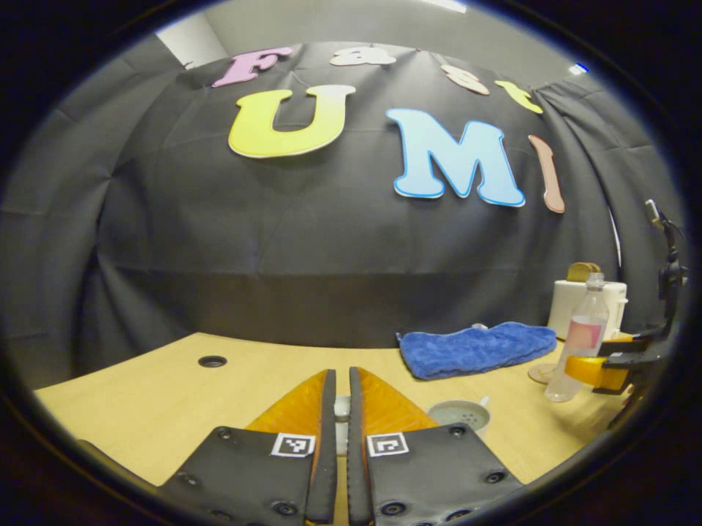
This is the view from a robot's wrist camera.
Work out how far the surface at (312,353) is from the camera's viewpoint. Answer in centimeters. approx. 47.2 centimeters
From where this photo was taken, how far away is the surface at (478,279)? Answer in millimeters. approx. 517 millimeters
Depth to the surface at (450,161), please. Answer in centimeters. approx. 51.4 centimeters
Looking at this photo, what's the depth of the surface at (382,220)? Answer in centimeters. approx. 50.7 centimeters
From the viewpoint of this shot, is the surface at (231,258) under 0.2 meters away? no
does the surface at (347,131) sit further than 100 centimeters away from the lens no
